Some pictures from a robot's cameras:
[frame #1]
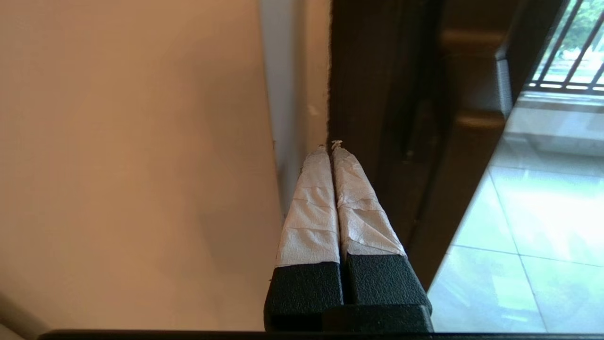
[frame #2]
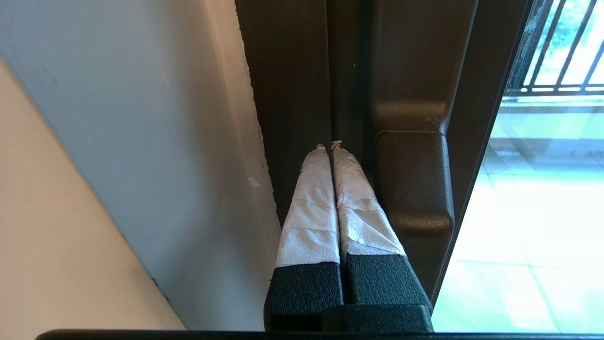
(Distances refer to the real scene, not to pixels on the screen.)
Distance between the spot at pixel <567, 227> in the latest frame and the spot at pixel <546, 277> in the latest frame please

0.32 m.

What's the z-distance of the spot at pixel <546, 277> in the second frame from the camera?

1.21 m.

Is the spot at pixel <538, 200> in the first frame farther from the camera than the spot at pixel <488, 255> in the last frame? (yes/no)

Yes.

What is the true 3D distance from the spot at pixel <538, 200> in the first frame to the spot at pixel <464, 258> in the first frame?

0.58 m.

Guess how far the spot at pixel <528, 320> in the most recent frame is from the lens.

1.10 m.

